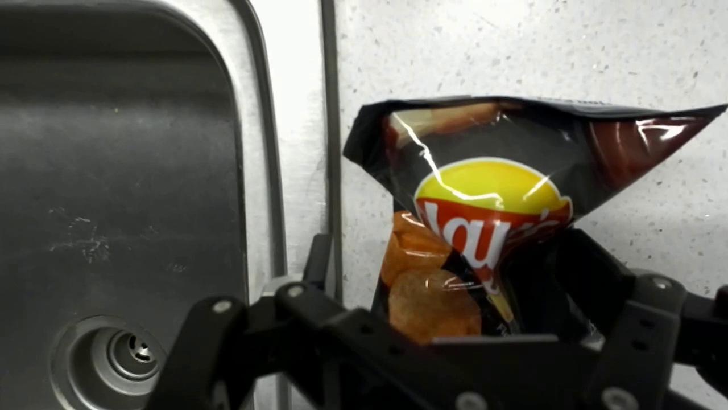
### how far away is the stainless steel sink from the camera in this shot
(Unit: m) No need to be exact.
0.35 m

